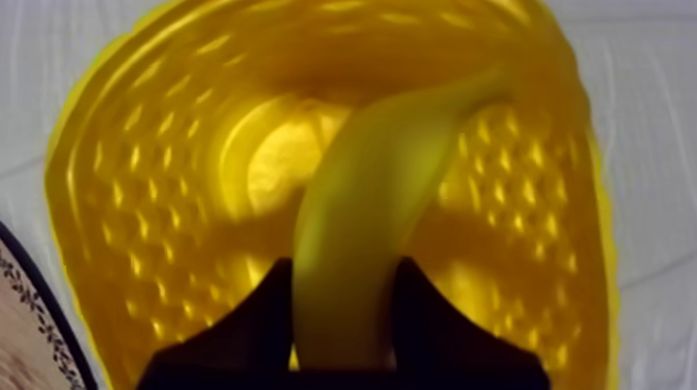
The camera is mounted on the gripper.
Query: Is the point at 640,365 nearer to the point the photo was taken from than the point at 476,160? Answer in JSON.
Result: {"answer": false}
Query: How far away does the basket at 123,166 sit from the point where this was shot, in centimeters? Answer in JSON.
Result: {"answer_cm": 14.5}
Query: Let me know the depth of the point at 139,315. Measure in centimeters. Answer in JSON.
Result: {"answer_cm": 14.1}
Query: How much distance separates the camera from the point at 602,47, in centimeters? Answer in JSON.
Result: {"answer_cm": 21.2}
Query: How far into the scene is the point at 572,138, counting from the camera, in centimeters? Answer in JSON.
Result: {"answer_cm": 12.0}
